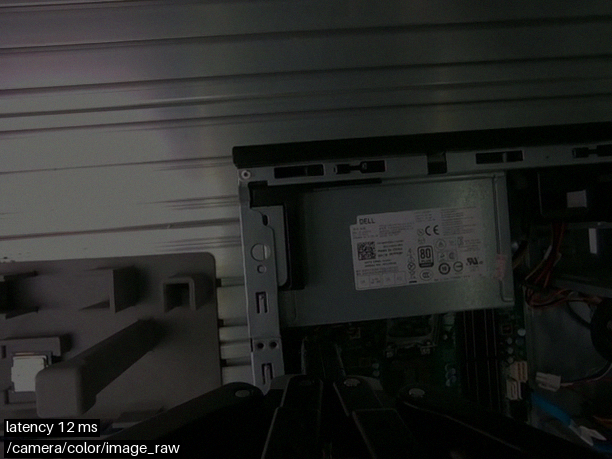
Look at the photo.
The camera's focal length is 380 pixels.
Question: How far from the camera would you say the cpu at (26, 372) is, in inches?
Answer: Roughly 13.7 inches from the viewpoint.

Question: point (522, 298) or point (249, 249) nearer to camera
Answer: The closer one is point (249, 249).

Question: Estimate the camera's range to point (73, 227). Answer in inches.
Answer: That's 14.5 inches.

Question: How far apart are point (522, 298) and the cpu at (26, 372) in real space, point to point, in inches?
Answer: Close to 18.8 inches.

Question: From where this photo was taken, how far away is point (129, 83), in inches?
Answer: 14.5 inches from the camera.

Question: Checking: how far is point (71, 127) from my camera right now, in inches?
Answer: It's 14.4 inches away.

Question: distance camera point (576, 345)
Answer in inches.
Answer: That's 15.1 inches.

